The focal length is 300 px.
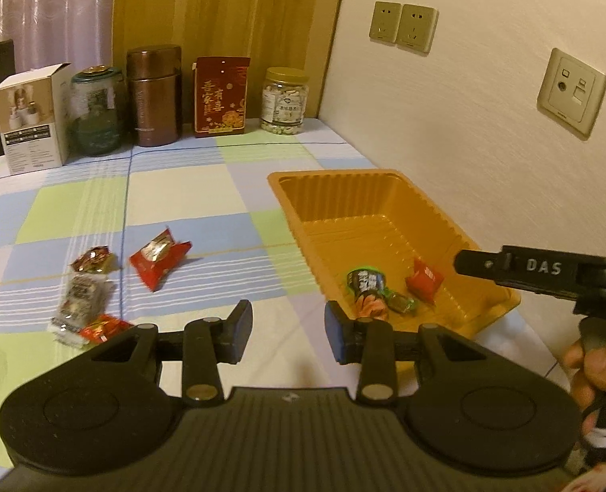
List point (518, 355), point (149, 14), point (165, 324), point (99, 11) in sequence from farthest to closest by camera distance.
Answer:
1. point (99, 11)
2. point (149, 14)
3. point (518, 355)
4. point (165, 324)

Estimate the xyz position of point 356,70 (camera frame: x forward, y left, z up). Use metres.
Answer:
(0.574, -0.121, 0.384)

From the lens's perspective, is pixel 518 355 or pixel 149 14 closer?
pixel 518 355

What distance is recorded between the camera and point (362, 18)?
500mm

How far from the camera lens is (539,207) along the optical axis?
0.976ft

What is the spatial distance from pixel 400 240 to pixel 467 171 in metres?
0.151

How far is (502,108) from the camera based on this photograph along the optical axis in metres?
0.313

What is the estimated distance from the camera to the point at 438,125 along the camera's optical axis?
0.425m

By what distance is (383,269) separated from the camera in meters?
0.366

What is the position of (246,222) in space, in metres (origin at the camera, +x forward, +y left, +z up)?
(0.391, 0.075, 0.031)

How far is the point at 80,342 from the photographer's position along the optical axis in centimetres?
21.0

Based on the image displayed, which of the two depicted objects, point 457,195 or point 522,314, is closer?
point 522,314

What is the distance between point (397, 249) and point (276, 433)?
0.377 meters

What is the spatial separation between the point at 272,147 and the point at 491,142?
404 mm

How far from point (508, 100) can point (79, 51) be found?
155.7 centimetres

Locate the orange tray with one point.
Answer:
(382, 204)

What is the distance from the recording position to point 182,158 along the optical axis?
49.2cm

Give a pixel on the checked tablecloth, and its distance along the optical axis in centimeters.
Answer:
[202, 204], 40.5 centimeters

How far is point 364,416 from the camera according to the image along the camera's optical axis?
5.5 centimetres
